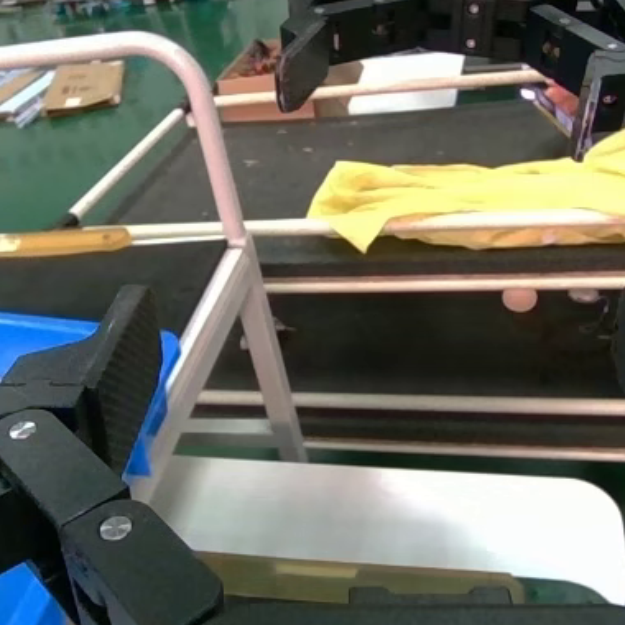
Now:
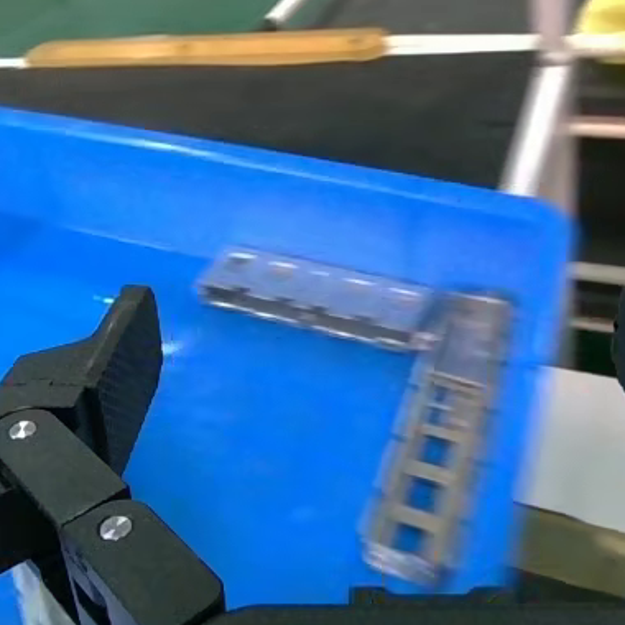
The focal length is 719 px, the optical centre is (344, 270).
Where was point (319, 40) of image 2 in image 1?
[82, 236]
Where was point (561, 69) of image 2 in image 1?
[238, 251]
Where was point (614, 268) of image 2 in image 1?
[369, 396]
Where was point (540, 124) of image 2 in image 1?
[217, 288]
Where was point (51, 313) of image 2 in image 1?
out of view
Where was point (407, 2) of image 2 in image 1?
[189, 194]
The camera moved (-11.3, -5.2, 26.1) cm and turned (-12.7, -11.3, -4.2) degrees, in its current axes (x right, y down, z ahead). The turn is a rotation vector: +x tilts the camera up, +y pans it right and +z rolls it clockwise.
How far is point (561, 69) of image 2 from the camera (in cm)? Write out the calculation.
Same point in image 1: (238, 251)
Lens distortion: small
Without the rotation = (238, 251) rotated by (12.7, 11.3, 4.2) degrees = (388, 86)
Parallax in x = 388 - 561 = -173 px
Pixels from centre = 388 - 344 = 44 px
Depth = (focal length × move right - pixels from centre × move ahead) / parallax = (719 × (-11.3) - 44 × 26.1) / (-173) = (-8124.7 - 1148.4) / (-173) = -9273.1 / (-173) = 53.6 cm
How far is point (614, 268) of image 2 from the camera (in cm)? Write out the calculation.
Same point in image 1: (369, 396)
Lens distortion: small
Without the rotation = (369, 396) rotated by (12.7, 11.3, 4.2) degrees = (509, 243)
Parallax in x = 509 - 614 = -105 px
Pixels from centre = 509 - 344 = 165 px
Depth = (focal length × move right - pixels from centre × move ahead) / parallax = (719 × (-11.3) - 165 × 26.1) / (-105) = (-8124.7 - 4306.5) / (-105) = -12431.2 / (-105) = 118.4 cm
